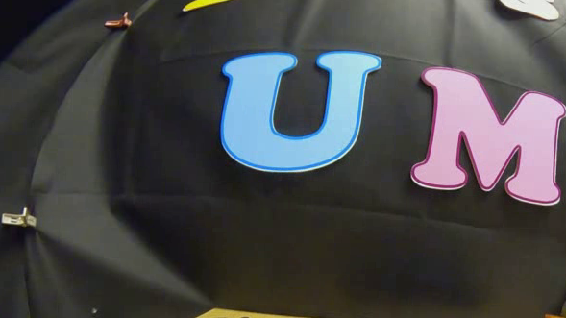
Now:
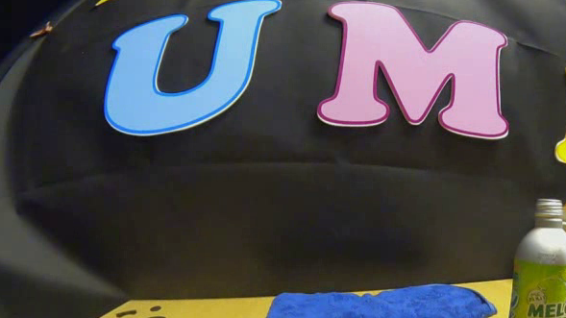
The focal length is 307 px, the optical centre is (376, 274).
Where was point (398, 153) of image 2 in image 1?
[470, 213]
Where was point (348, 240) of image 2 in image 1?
[422, 281]
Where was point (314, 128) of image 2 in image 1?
[407, 186]
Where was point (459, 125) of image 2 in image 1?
[521, 192]
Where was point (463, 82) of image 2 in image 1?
[527, 153]
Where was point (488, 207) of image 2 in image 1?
[537, 262]
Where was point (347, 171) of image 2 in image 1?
[429, 225]
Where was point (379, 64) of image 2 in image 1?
[462, 134]
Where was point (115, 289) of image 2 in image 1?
[203, 297]
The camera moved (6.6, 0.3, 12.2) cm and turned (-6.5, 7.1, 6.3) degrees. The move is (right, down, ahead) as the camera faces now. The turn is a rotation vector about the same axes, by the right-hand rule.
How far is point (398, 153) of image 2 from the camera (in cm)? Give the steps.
Match in image 1: (470, 213)
Lens distortion: too large to triangulate
Depth ~ 49.5 cm
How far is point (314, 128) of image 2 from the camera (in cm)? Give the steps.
Match in image 1: (407, 186)
Lens distortion: too large to triangulate
Depth ~ 44.4 cm
